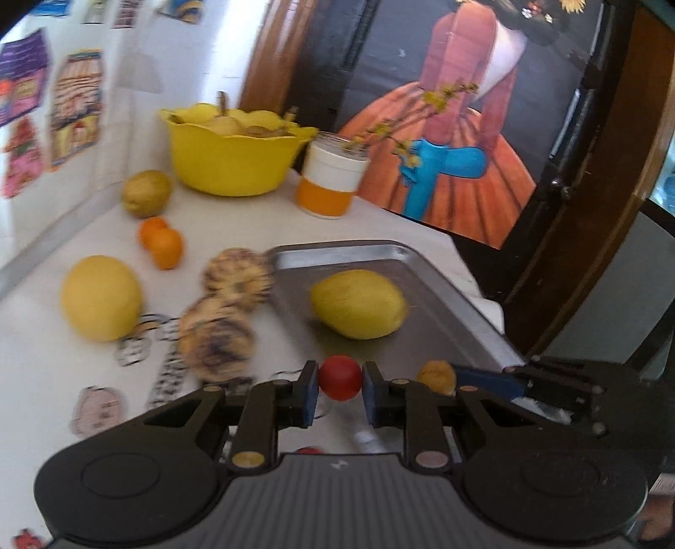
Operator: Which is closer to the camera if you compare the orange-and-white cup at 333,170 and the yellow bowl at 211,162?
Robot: The yellow bowl.
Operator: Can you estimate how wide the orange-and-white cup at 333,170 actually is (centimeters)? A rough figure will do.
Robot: Roughly 8 cm.
